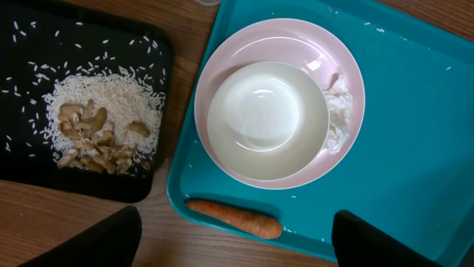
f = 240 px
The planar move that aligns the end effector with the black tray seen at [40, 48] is 21.2 centimetres to the left and 4.2 centimetres up.
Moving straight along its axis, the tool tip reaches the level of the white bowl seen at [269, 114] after 18.8 centimetres.
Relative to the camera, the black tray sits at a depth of 25.6 centimetres.
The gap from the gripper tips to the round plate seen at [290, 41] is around 21.5 centimetres.
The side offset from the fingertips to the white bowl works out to 3.6 centimetres to the right.
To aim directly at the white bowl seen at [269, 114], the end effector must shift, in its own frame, down.
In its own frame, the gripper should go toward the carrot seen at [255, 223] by 2.3 centimetres to the right and 15.5 centimetres down.
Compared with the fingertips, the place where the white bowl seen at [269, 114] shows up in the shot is higher.
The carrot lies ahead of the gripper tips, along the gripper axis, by 14.4 centimetres.
